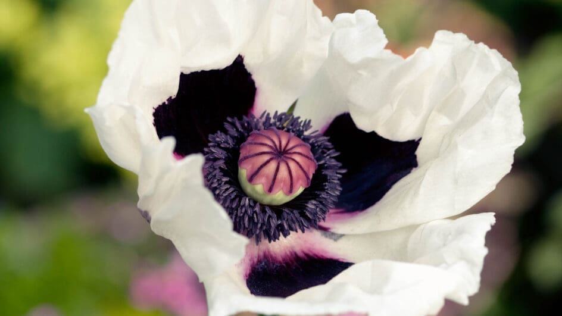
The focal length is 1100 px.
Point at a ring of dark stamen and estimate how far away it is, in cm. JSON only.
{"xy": [257, 211], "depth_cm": 30.1}
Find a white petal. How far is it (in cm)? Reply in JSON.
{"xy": [446, 127], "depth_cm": 29.6}
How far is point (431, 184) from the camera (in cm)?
28.9
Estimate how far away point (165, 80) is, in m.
0.284
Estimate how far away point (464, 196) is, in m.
0.284
